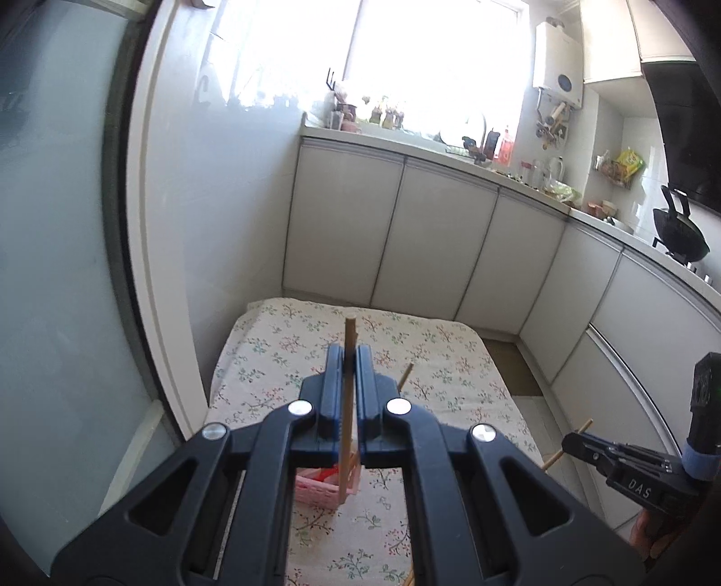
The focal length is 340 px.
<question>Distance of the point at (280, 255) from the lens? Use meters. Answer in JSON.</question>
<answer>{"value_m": 1.09}</answer>
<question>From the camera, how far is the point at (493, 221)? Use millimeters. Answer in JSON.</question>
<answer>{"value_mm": 990}</answer>
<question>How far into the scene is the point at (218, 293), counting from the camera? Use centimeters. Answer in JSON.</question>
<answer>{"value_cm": 60}</answer>
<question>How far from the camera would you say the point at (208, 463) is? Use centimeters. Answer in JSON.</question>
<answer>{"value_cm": 5}</answer>
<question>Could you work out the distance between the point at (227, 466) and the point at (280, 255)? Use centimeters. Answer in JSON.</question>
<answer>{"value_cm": 107}</answer>
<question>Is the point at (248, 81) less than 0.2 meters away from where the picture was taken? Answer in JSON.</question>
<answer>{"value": false}</answer>
